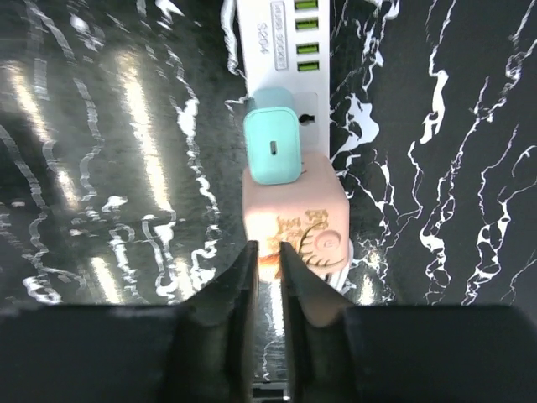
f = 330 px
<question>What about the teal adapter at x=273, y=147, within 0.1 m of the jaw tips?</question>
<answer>Yes.</answer>
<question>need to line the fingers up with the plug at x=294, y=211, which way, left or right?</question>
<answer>Right.</answer>
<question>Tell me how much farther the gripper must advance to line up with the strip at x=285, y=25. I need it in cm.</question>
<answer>Roughly 10.5 cm.</answer>
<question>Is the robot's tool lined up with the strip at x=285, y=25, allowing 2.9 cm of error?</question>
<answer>No.</answer>
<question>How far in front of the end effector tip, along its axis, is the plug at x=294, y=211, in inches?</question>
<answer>Roughly 1.1 in.</answer>
